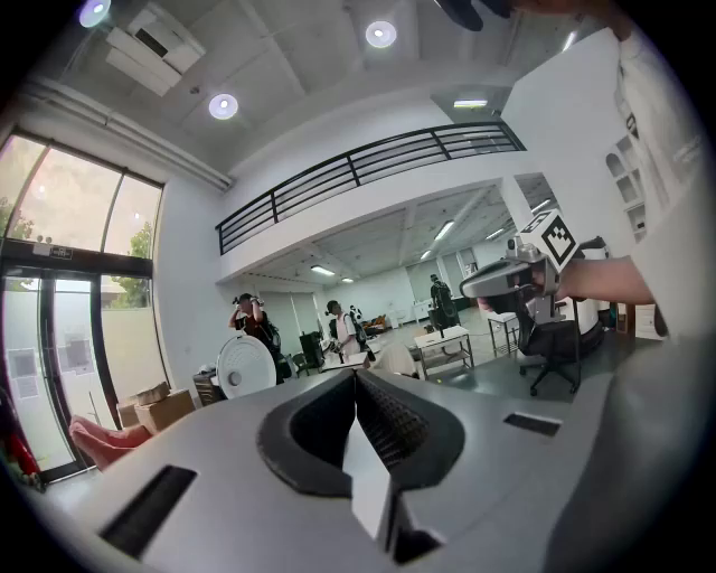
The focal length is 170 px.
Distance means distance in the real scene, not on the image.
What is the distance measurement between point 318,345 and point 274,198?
383.0cm

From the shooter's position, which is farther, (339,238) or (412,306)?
(412,306)

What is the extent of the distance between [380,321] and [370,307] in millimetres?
631

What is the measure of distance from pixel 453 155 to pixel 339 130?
217.9 centimetres

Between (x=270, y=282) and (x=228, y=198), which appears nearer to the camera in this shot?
(x=228, y=198)

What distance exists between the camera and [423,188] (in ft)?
7.143

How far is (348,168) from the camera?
8.406ft

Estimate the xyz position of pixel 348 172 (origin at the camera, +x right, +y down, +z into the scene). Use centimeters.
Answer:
(-10.7, -193.6, 253.8)

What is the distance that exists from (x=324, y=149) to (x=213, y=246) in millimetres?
3055

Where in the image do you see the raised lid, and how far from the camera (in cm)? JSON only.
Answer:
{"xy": [246, 367], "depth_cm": 51.5}

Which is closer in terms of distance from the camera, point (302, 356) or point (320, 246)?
point (320, 246)

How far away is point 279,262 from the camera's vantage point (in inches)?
144.21

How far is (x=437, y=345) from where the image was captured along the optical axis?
200.3 cm

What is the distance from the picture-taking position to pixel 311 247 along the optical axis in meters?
3.177

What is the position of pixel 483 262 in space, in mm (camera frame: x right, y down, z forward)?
(4335, -835, 4851)

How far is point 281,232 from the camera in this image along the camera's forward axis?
258.5 centimetres

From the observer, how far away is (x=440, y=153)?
2244 millimetres

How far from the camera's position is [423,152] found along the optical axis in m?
2.324
